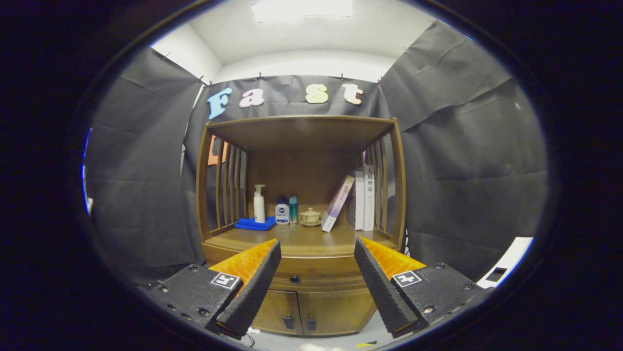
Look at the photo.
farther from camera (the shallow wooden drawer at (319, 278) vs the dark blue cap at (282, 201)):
dark blue cap
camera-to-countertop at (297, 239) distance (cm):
46.3
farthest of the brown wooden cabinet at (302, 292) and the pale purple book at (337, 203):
pale purple book
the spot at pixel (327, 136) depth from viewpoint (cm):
52.1
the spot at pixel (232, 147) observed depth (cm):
57.9
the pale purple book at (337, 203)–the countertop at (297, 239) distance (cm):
20.3
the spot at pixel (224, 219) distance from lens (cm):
48.7
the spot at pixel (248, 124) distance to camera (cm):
39.2
